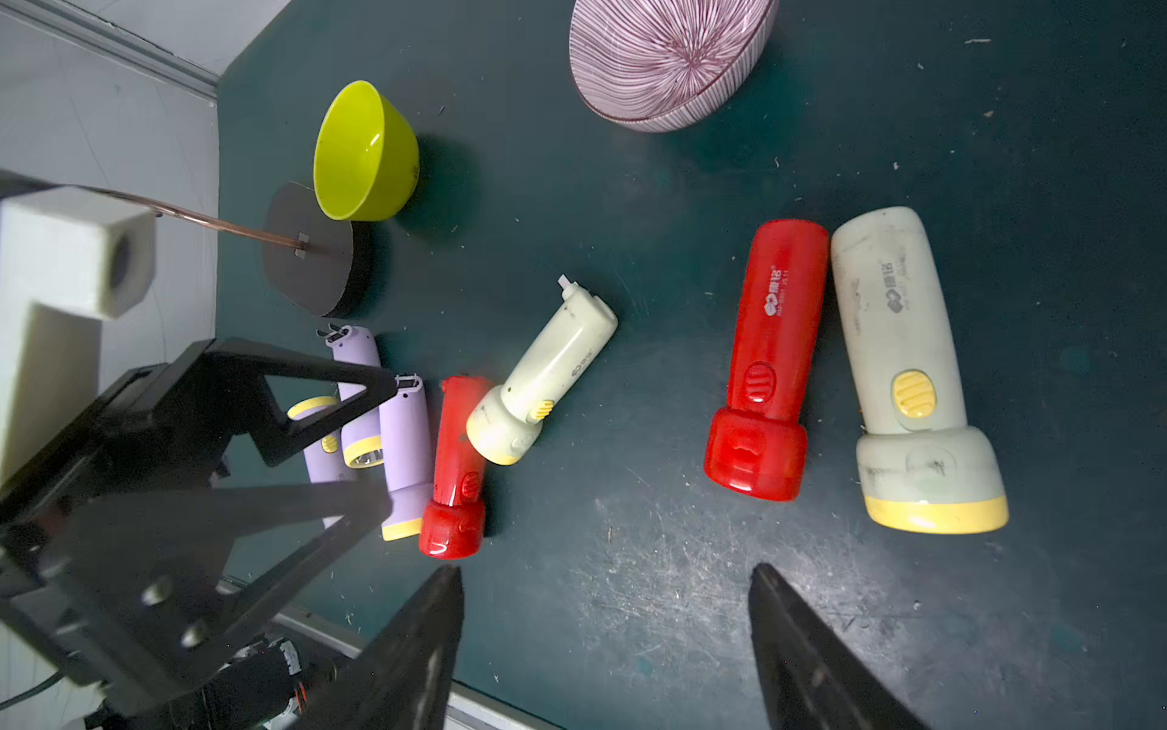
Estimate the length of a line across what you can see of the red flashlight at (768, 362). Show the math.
Actual span ≈ 12.0 cm
Edge pixels: (749, 495), (789, 220)
Apparent span = √((789 − 749)² + (495 − 220)²) = 278 px
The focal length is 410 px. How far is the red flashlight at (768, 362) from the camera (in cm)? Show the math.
Depth = focal length × actual span / apparent span = 410 × 12.0 / 278 = 17.7 cm
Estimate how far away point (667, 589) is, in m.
0.245
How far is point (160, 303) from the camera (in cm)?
61.0
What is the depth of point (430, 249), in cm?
38.1
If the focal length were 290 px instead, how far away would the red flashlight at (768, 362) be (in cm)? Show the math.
Depth = focal length × actual span / apparent span = 290 × 12.0 / 278 = 12.5 cm
